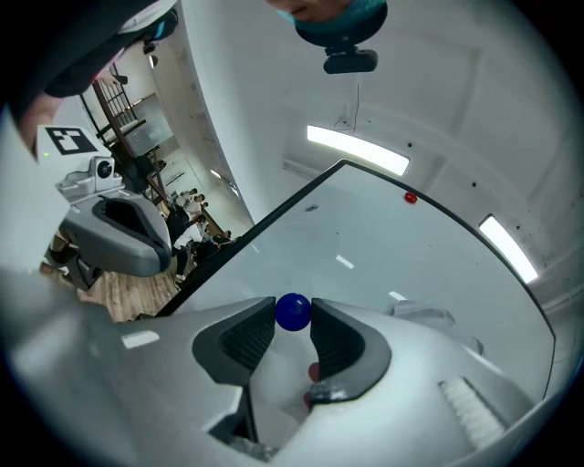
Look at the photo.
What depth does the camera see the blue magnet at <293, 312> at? Somewhere near 10.6 cm.
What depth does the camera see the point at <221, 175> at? Somewhere near 487.4 cm.
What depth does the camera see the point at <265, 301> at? Somewhere near 10.1 cm.
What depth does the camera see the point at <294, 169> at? Somewhere near 318.4 cm.
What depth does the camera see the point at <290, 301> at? Somewhere near 10.9 cm.
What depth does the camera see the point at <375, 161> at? Somewhere near 125.9 cm.
